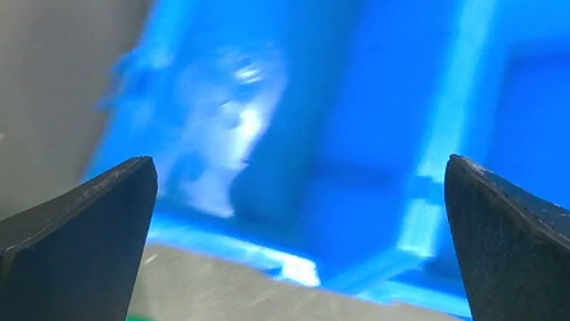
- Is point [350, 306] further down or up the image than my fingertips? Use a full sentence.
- In the image, point [350, 306] appears further down.
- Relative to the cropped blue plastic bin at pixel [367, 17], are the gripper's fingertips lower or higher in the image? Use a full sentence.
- In the image, the gripper's fingertips appear lower than the cropped blue plastic bin at pixel [367, 17].
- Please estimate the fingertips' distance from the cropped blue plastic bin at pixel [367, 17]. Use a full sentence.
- Measured at the fingertips, my distance to the cropped blue plastic bin at pixel [367, 17] is 21.5 cm.
